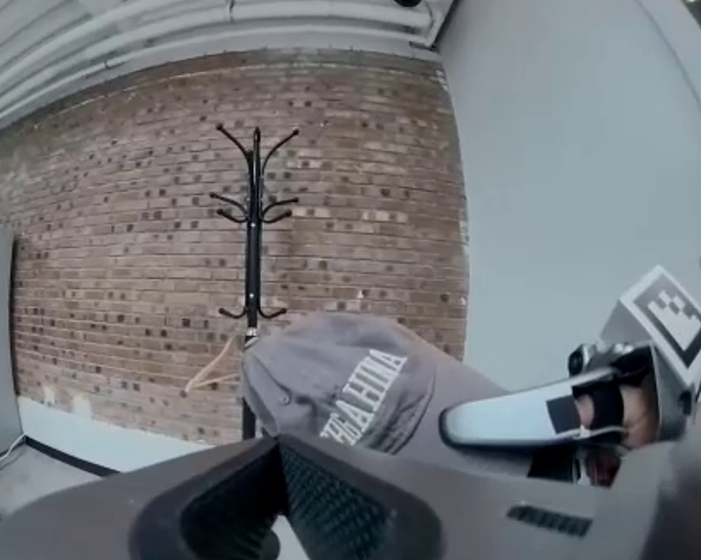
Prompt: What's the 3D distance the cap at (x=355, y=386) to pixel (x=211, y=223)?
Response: Roughly 120.1cm

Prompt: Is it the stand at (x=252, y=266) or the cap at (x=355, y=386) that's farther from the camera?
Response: The stand

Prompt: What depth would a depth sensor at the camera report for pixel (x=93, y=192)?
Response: Roughly 99.6cm

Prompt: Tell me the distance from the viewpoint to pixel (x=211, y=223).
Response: Roughly 111.8cm

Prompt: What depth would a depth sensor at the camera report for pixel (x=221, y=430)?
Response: Roughly 104.1cm

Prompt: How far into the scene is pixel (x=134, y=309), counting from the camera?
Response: Roughly 100.4cm

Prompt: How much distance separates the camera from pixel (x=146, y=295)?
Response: Roughly 102.4cm

